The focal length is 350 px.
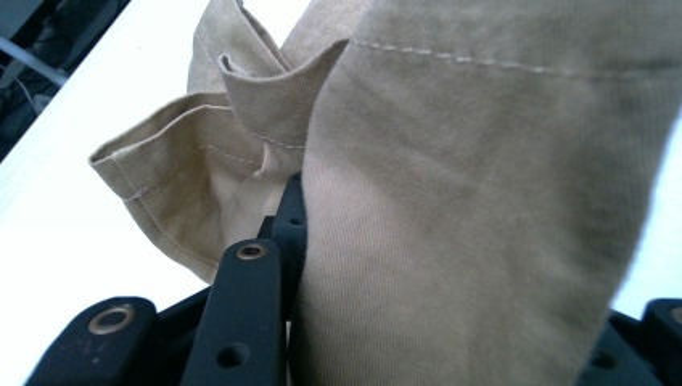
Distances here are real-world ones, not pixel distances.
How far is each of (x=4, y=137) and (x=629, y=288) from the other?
1866mm

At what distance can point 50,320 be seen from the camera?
0.236m

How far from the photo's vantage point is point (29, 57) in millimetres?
1240

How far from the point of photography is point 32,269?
25.6cm

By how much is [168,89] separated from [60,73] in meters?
1.508

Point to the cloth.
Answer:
(451, 161)

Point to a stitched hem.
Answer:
(160,169)

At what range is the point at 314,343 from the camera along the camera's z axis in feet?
0.225

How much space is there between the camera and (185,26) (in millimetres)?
303

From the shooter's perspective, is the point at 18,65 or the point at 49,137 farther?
the point at 18,65

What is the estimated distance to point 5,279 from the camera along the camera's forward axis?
0.260m

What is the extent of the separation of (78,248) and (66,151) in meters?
0.092

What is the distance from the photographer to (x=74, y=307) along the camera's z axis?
9.22 inches

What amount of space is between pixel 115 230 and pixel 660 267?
0.317m

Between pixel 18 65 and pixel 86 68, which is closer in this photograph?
pixel 86 68

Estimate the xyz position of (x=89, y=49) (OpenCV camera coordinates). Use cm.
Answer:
(-105.5, -60.4, 144.9)

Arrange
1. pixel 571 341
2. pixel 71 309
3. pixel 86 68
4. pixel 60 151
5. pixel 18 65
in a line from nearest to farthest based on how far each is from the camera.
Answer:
pixel 571 341, pixel 71 309, pixel 60 151, pixel 86 68, pixel 18 65

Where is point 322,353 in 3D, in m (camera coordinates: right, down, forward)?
(-0.004, 0.031, 0.068)

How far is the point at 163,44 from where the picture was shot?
0.303 meters
